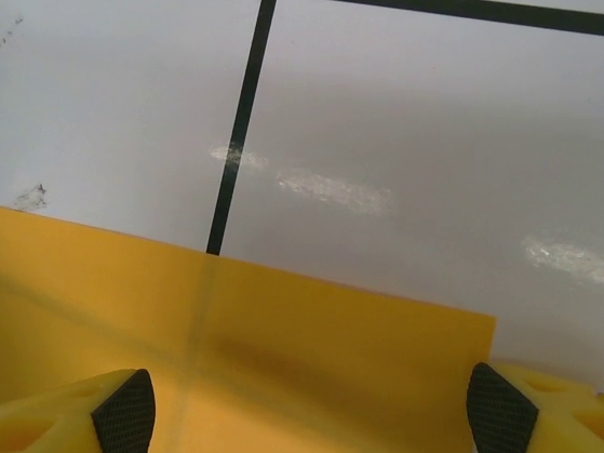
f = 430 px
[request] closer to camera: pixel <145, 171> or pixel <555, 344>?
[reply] pixel <555, 344>
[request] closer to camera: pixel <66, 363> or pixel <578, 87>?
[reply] pixel <578, 87>
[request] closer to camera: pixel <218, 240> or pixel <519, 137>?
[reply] pixel <519, 137>
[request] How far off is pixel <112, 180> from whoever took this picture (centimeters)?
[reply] 12.0
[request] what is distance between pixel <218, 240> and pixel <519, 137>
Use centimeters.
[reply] 7.3
